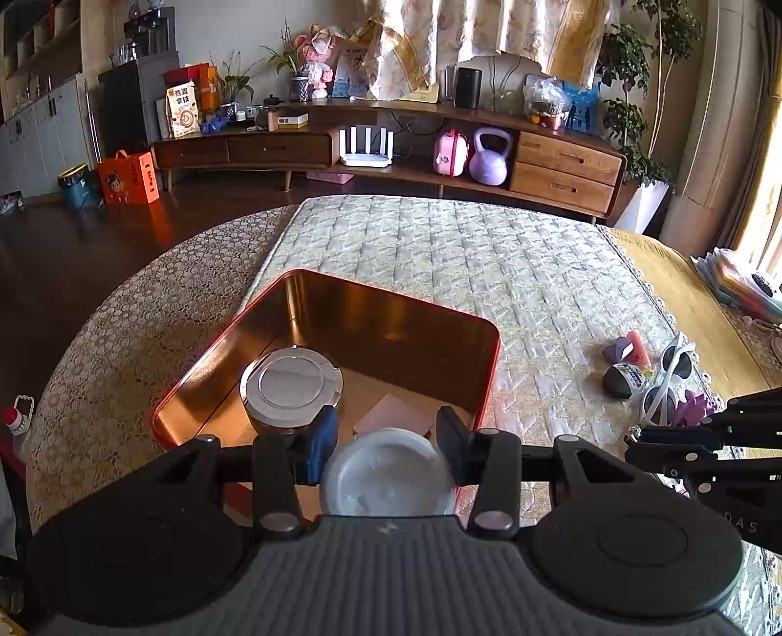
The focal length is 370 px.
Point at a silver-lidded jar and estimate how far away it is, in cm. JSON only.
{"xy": [292, 387], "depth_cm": 24.9}
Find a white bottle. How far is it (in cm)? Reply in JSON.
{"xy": [389, 473], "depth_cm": 10.1}
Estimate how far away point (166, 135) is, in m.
1.63
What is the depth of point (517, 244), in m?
0.48
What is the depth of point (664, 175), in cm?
125.8
